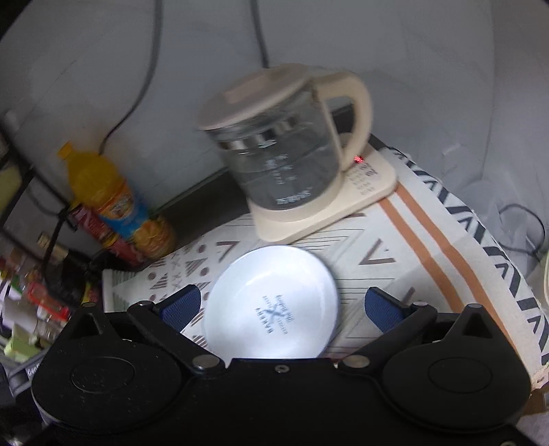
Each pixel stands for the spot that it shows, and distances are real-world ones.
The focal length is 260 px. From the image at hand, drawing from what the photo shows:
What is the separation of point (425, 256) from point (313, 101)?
220 millimetres

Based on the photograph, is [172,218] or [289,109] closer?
[289,109]

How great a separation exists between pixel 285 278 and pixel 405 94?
461mm

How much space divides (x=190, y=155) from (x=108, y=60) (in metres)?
0.231

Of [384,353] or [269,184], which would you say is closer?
[384,353]

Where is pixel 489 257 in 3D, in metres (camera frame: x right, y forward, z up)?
(0.243, 0.226, -0.036)

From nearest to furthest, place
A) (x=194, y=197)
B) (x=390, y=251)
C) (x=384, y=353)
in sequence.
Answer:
1. (x=384, y=353)
2. (x=390, y=251)
3. (x=194, y=197)

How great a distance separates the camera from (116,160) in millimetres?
376

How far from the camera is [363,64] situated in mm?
390

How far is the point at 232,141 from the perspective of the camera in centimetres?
25.5

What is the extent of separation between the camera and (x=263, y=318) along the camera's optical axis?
0.996 feet

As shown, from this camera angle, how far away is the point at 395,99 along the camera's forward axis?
0.461 meters

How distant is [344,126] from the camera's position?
0.450 m

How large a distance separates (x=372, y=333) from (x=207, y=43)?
1.457ft

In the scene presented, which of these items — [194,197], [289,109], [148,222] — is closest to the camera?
[289,109]

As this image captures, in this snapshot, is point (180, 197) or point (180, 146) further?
point (180, 197)

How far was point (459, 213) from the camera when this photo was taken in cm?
27.8

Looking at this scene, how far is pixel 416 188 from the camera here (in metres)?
0.327

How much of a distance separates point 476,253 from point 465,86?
1.751ft

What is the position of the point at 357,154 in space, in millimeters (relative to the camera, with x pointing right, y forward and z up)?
(106, 341, 102)

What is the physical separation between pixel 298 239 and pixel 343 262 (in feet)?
0.247

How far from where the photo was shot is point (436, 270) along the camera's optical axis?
0.252 metres

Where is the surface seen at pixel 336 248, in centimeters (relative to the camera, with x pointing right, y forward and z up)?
(7.0, 32.3, -2.8)
